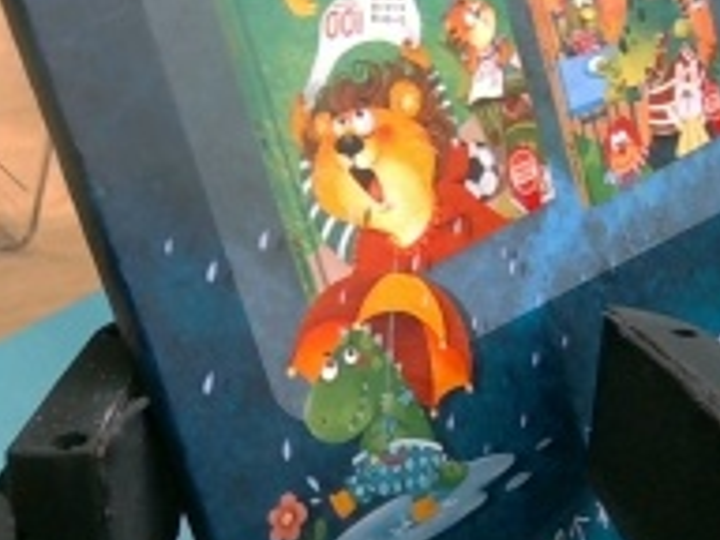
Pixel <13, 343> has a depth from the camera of 20.8 centimeters.
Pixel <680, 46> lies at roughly 12.3 centimeters from the camera.
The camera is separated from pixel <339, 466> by 8.5 centimeters.
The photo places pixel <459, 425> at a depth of 9.3 centimeters.
